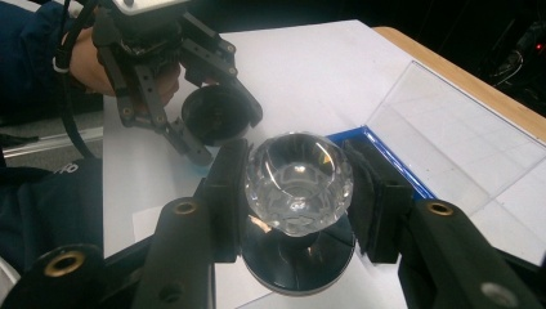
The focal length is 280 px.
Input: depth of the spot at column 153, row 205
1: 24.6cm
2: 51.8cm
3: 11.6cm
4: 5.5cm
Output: 1
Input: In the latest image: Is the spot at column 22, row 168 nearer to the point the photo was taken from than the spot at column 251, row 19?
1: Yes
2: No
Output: 1
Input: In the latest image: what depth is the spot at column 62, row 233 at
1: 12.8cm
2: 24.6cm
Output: 2
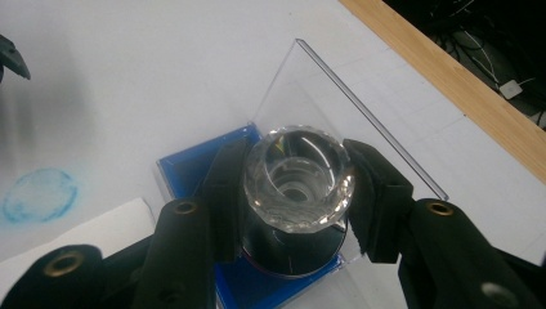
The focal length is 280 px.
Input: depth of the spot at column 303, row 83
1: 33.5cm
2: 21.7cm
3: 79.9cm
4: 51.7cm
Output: 2
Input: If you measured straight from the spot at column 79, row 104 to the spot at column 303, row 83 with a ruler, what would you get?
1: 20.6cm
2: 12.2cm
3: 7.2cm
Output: 1
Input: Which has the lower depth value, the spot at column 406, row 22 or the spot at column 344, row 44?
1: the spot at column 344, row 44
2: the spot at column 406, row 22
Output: 1
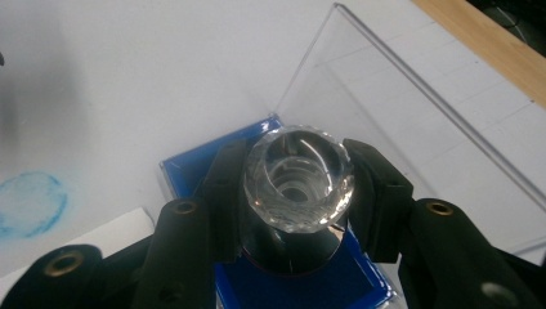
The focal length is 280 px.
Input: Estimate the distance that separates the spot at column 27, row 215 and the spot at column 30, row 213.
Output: 0.2cm
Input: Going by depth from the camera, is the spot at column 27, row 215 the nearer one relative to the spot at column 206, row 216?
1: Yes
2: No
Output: 2
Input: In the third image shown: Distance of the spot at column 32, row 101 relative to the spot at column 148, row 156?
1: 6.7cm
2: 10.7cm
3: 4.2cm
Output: 2
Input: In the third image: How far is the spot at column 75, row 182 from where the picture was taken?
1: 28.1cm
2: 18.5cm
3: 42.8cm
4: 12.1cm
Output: 2
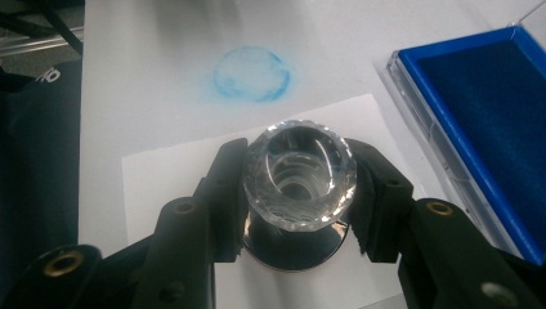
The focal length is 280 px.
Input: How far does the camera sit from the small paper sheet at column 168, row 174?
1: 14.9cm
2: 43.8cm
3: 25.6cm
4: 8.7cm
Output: 1
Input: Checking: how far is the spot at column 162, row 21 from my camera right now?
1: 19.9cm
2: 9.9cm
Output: 1
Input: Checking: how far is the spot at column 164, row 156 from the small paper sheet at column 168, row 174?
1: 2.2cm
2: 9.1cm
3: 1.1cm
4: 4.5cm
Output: 3
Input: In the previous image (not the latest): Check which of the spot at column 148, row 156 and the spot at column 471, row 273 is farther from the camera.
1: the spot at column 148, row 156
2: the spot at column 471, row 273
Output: 1
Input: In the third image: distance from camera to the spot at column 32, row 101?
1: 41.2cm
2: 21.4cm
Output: 2
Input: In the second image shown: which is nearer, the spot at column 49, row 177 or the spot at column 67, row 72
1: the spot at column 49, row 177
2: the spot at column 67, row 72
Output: 1
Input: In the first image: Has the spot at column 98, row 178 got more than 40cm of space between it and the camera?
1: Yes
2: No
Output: 2
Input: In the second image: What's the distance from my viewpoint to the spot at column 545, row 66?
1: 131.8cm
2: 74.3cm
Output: 1
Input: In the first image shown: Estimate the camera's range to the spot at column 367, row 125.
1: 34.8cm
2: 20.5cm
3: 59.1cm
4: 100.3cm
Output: 1
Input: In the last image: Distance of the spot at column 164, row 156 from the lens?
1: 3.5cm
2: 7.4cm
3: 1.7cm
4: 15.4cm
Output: 4
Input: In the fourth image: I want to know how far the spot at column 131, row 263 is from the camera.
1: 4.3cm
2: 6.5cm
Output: 2
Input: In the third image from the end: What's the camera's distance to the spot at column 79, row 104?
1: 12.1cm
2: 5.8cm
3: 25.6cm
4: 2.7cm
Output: 3
